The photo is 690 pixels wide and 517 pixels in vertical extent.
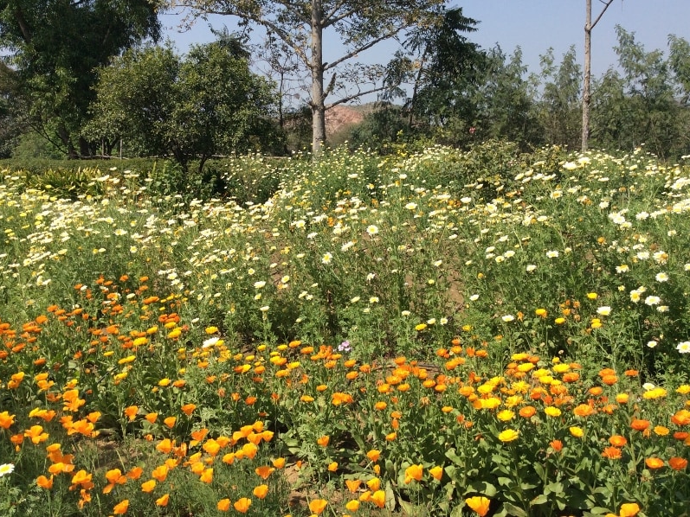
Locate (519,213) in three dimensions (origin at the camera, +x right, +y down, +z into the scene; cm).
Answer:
(155, -40, 523)

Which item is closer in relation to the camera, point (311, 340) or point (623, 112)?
point (311, 340)

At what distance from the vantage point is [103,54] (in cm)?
2570

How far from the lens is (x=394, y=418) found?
246cm

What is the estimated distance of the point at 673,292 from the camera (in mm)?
3337

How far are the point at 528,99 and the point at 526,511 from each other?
83.5ft

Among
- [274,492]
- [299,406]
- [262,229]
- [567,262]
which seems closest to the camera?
[274,492]

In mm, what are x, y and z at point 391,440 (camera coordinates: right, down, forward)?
(192, 749, 2420)

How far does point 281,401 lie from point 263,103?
1217 centimetres

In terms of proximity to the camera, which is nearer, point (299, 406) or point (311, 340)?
point (299, 406)

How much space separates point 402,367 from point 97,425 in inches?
73.4

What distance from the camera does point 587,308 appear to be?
12.5ft

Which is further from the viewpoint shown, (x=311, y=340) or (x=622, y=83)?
(x=622, y=83)

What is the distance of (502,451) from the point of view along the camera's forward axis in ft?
7.45

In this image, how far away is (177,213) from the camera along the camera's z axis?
9.42 meters

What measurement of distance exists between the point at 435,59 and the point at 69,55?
15.0m

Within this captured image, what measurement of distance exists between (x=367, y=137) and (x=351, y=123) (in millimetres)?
11744

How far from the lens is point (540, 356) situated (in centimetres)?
357

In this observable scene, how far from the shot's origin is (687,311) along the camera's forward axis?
3265 mm

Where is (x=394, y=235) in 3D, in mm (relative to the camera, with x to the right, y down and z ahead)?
(407, -189, 4864)

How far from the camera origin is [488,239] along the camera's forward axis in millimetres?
4544

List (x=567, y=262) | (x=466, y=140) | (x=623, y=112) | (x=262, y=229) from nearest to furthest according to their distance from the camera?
(x=567, y=262)
(x=262, y=229)
(x=466, y=140)
(x=623, y=112)

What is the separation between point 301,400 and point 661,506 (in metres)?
1.69
